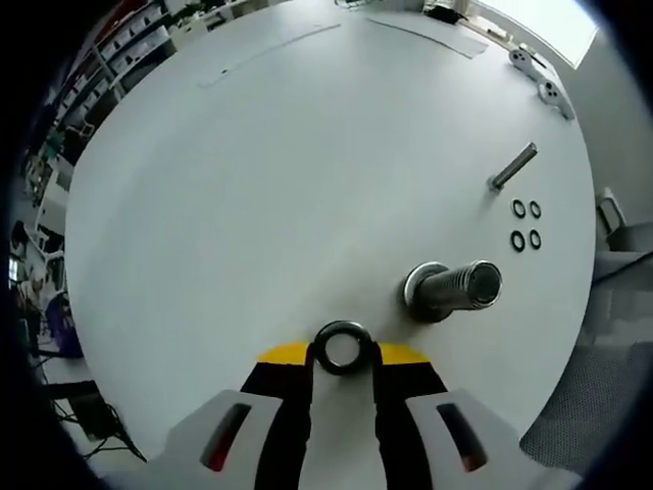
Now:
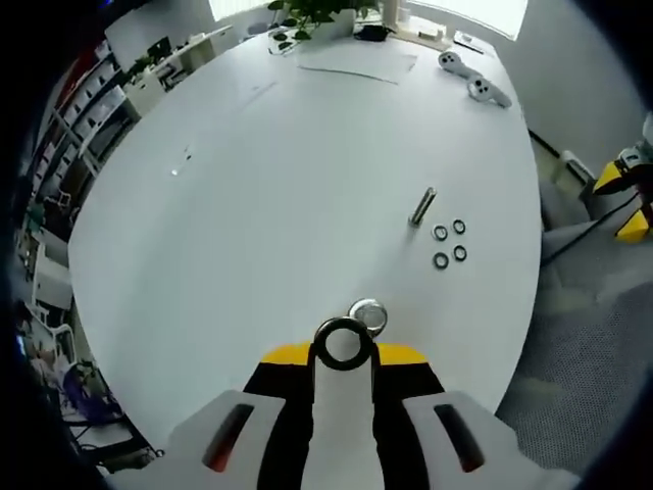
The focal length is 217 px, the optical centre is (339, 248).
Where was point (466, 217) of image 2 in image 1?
[541, 203]
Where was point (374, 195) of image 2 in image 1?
[451, 142]
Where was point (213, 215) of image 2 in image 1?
[238, 123]
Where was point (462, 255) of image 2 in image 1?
[537, 243]
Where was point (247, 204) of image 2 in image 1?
[286, 115]
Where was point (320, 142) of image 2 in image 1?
[389, 77]
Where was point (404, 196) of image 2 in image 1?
[483, 155]
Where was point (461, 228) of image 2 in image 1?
[537, 212]
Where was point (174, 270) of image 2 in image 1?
[170, 181]
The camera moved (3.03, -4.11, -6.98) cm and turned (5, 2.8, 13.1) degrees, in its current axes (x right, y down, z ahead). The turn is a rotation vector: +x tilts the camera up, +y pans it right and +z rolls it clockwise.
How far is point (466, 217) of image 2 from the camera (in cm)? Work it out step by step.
In image 1: (541, 203)
Lens distortion: too large to triangulate
Depth ≈ 23.1 cm
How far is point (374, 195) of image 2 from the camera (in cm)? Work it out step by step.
In image 1: (451, 142)
Lens distortion: too large to triangulate
Depth ≈ 24.5 cm
